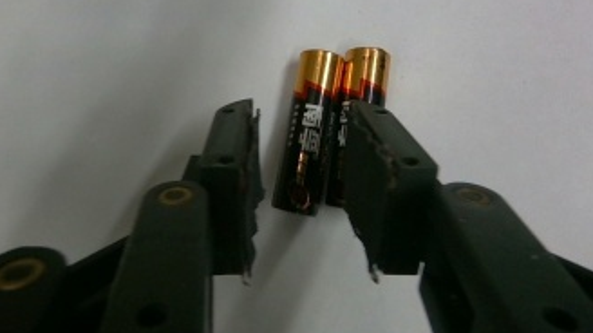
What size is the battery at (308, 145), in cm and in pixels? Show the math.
Real size ≈ 4.9 cm
Edges: (295, 213), (326, 51)
Size in pixels = √((326 − 295)² + (213 − 51)²) = 165 px
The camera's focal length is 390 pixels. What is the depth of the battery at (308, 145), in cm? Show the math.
Distance = focal length × real size / size in pixels = 390 × 4.9 / 165 = 11.6 cm
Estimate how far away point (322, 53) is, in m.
0.120
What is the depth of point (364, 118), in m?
0.090
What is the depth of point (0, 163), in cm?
12.4
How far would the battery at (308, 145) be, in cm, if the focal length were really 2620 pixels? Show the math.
Distance = focal length × real size / size in pixels = 2620 × 4.9 / 165 = 77.8 cm
